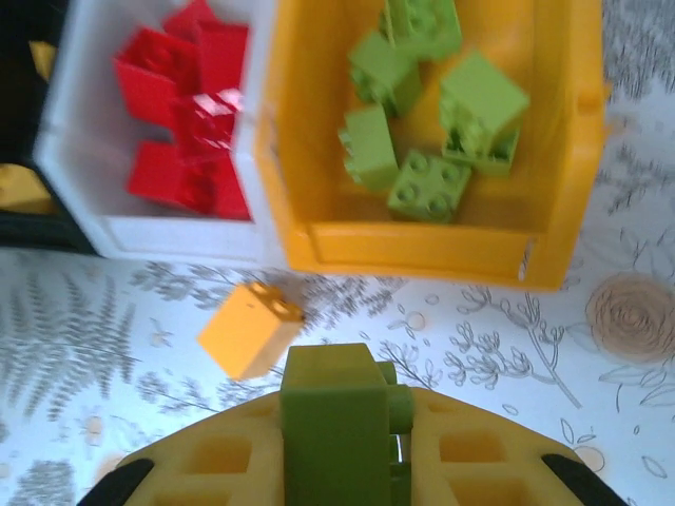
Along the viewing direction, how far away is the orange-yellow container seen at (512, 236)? Approximately 158 mm.
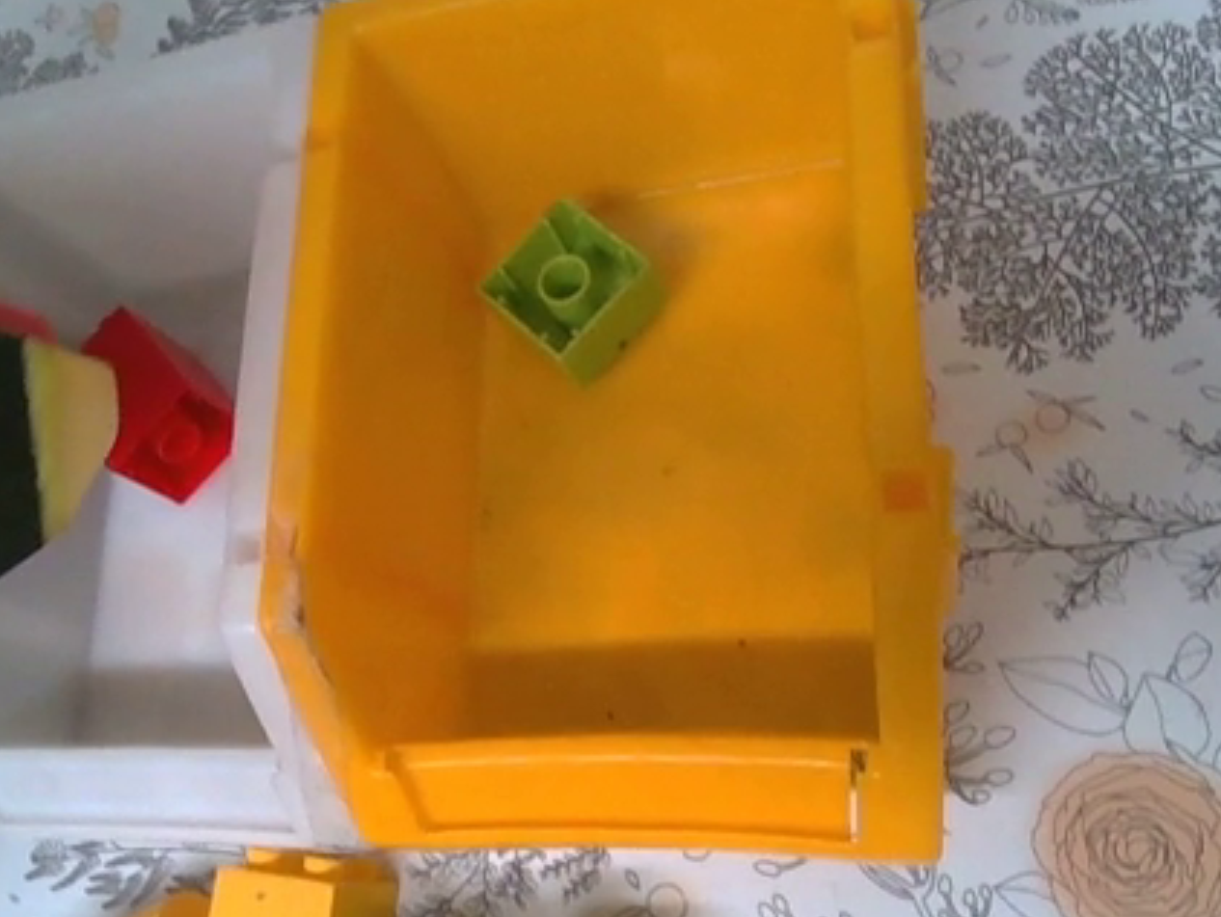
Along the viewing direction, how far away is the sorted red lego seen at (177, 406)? Approximately 303 mm.
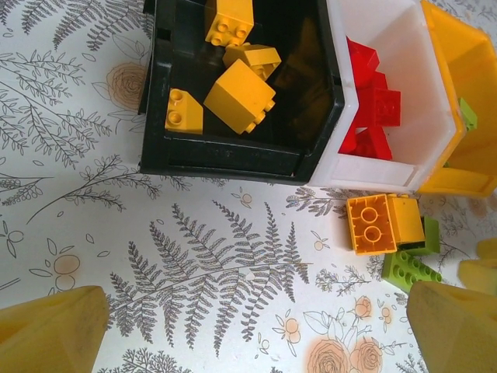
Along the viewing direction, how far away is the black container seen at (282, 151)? Approximately 206 mm.
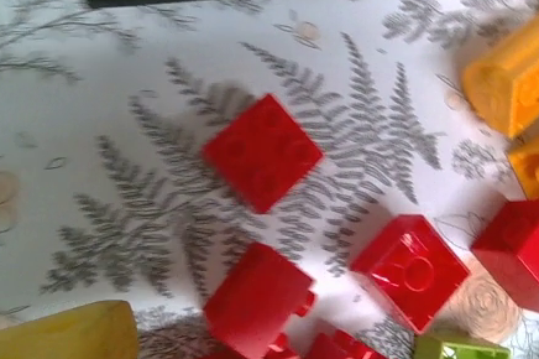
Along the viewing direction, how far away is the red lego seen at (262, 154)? Approximately 168 mm.
